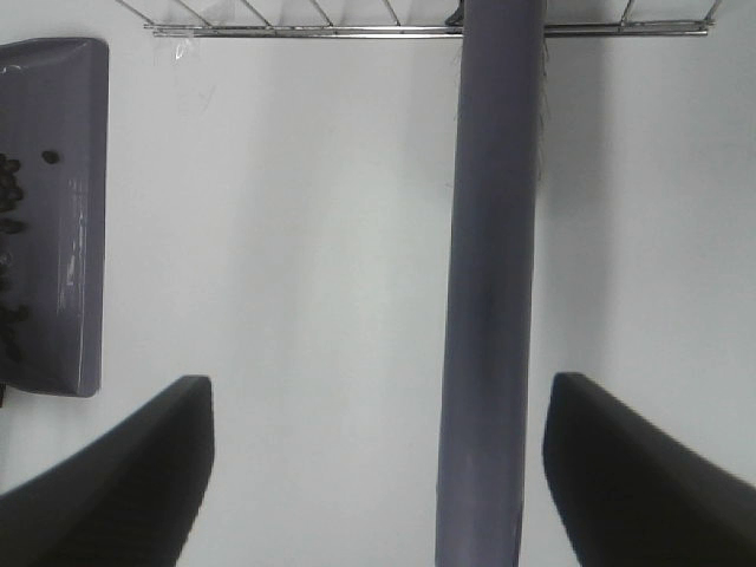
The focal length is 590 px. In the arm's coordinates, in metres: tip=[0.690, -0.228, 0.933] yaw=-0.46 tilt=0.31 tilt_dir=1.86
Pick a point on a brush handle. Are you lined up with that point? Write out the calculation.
Brush handle: pixel (491, 295)
Going straight down, the gripper lands at: (449, 271)
Gap right in the picture ≈ 0.022 m
Gap up in the picture ≈ 0.012 m (as if seen from straight overhead; perspective puts the point's pixel below the landing spot)
Picture right, in the arm's axes = (cos(yaw), sin(yaw)) = (cos(-0.46), sin(-0.46)) = (0.896, -0.444)
Picture up, in the arm's axes = (-sin(yaw), cos(yaw)) = (0.444, 0.896)
Move = gap right * picture right + gap up * picture up = 0.022 * (0.896, -0.444) + 0.012 * (0.444, 0.896) = (0.025, 0.001) m
Goal = tip + move = (0.690, -0.228) + (0.025, 0.001) = (0.715, -0.227) m
Distance to move = sqrt(0.025^2 + 0.001^2) = 0.025 m
Lined up (within 0.02 m)? 0.025 >= 0.02, so no
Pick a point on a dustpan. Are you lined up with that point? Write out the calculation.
Dustpan: pixel (60, 176)
Going straight down, the gripper lands at: (449, 271)
Gap right in the picture ≈ -0.248 m
Gap up in the picture ≈ 0.047 m
Picture right, in the arm's axes = (cos(yaw), sin(yaw)) = (cos(-0.46), sin(-0.46)) = (0.896, -0.444)
Picture up, in the arm's axes = (-sin(yaw), cos(yaw)) = (0.444, 0.896)
Move = gap right * picture right + gap up * picture up = -0.248 * (0.896, -0.444) + 0.047 * (0.444, 0.896) = (-0.201, 0.152) m
Goal = tip + move = (0.690, -0.228) + (-0.201, 0.152) = (0.489, -0.076) m
Distance to move = sqrt((-0.201)^2 + 0.152^2) = 0.252 m
Lined up (within 0.02 m)? 0.252 >= 0.02, so no
